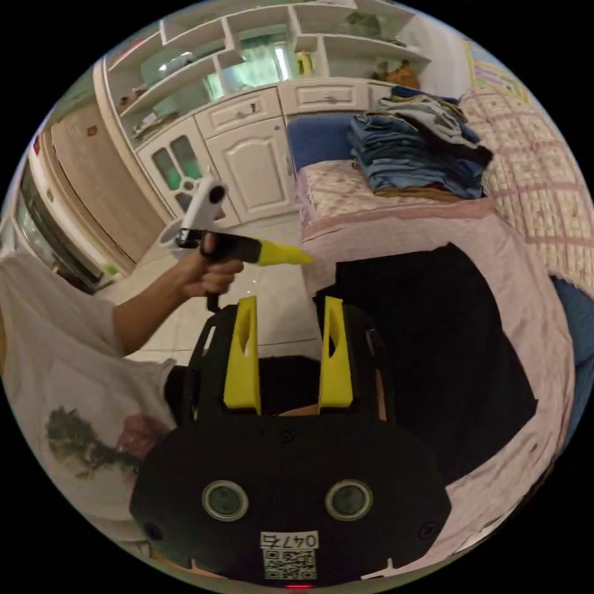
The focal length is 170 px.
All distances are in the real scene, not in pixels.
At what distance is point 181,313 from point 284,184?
127.6cm

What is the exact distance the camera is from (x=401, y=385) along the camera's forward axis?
20.0 cm

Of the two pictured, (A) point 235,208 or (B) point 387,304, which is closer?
(B) point 387,304

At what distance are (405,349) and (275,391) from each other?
7.98 inches

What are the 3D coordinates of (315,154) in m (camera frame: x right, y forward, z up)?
(0.072, 0.632, 0.678)

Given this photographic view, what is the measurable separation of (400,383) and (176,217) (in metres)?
1.789

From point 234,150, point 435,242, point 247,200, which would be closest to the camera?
point 435,242

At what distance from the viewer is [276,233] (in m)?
1.346

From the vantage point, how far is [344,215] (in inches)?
17.00

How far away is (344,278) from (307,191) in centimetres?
46.8

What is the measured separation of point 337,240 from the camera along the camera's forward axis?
386 mm

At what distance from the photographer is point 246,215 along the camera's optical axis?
133.8 cm

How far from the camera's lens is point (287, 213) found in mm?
1360

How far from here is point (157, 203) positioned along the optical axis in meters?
1.019

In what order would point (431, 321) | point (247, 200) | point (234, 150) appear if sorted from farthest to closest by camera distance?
point (247, 200) → point (234, 150) → point (431, 321)

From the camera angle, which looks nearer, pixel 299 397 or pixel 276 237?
pixel 299 397

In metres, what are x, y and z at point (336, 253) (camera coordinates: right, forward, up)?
(0.080, 0.365, 0.106)

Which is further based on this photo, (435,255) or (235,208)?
(235,208)

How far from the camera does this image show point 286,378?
0.810 ft

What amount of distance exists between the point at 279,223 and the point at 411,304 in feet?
4.541

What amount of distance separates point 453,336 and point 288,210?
1.424m

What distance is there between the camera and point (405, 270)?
27.9 centimetres

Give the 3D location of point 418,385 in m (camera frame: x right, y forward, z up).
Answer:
(0.166, 0.192, -0.116)
